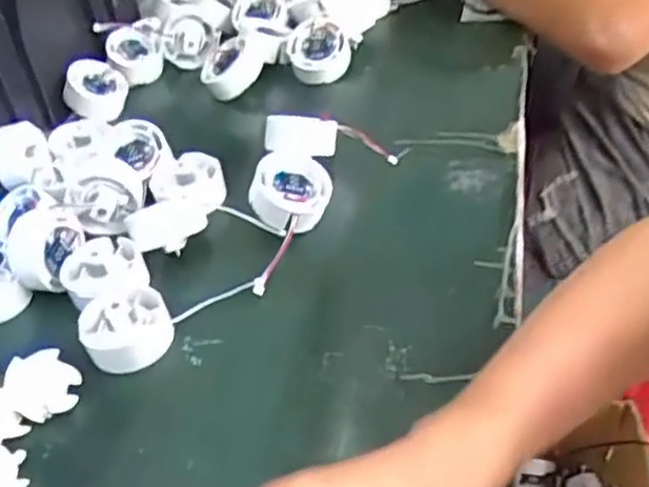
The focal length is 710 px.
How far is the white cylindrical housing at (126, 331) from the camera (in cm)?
43.9
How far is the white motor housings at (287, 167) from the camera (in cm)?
51.5
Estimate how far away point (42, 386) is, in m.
0.412
